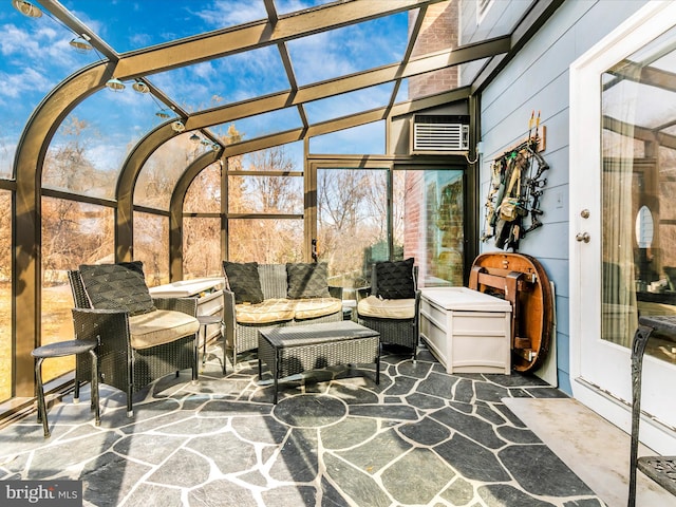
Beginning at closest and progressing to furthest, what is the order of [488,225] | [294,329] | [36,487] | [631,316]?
[36,487]
[631,316]
[294,329]
[488,225]

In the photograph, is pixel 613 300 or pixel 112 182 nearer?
pixel 613 300

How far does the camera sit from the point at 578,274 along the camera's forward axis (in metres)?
2.58

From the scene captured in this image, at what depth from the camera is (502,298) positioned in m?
3.41

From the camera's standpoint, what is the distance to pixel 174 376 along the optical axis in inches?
124

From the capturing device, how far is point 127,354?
7.71 ft

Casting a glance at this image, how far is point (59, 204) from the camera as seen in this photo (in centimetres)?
287

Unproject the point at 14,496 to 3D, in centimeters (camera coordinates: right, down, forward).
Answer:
(-144, 108, 157)

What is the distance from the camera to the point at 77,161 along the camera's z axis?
2.98 metres

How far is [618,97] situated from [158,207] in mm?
4577

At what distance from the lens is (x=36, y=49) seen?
7.45 ft

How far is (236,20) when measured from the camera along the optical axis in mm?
2559

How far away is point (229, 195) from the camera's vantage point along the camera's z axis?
4.91 m

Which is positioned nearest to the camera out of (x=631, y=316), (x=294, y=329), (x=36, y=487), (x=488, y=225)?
(x=36, y=487)

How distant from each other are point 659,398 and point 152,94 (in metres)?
4.07

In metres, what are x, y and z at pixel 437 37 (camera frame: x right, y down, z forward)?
(1.03, -2.24, 3.66)

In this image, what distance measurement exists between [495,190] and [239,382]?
321cm

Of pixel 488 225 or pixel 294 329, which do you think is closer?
pixel 294 329

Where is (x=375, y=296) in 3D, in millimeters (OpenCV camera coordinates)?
(435, 496, 4094)

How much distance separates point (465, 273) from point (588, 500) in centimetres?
334

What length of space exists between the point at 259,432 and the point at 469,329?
1960 mm

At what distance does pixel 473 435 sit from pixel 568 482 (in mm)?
515
